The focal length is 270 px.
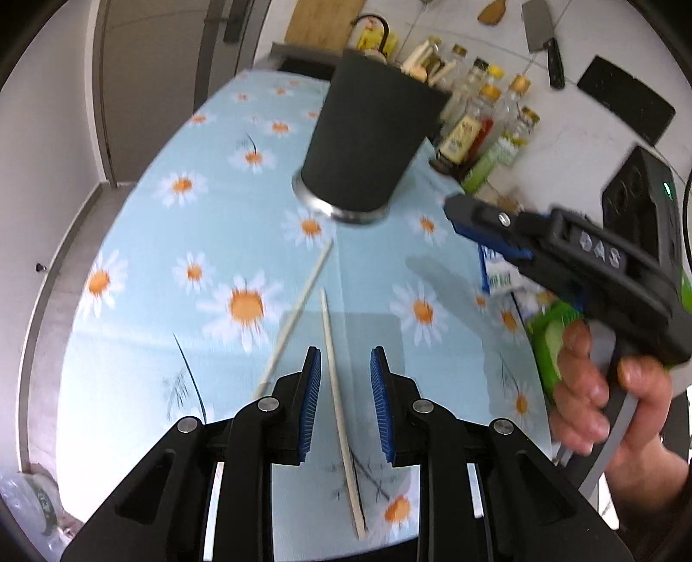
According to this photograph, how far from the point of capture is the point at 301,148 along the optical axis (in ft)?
1.085

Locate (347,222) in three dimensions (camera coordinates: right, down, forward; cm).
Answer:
(0.0, -6.9, 27.2)

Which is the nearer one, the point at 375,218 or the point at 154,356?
the point at 154,356

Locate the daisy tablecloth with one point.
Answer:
[143,268]

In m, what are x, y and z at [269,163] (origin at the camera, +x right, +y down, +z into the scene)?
(-0.095, -0.153, 0.289)

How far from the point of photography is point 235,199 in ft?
0.787

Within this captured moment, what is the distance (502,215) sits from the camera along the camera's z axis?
0.400 feet

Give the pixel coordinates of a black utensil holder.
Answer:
(371,138)

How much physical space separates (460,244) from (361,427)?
0.262 meters

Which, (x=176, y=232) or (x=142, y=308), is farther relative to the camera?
(x=176, y=232)

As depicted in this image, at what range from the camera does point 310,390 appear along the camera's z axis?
95 mm

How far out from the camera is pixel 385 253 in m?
0.268

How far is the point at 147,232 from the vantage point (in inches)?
7.34

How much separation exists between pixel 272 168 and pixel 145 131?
1.379 meters

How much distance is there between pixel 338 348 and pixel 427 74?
0.277 meters

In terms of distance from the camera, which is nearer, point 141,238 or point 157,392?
point 157,392

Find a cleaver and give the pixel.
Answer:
(542, 39)

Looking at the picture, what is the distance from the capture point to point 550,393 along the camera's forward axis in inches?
9.42

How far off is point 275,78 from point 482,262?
635mm

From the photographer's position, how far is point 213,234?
0.691ft
